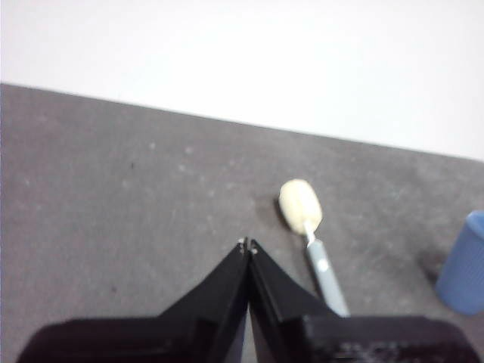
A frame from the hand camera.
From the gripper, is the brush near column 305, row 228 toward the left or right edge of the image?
right
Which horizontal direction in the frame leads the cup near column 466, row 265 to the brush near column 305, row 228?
left
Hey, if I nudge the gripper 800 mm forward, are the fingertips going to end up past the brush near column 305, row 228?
yes
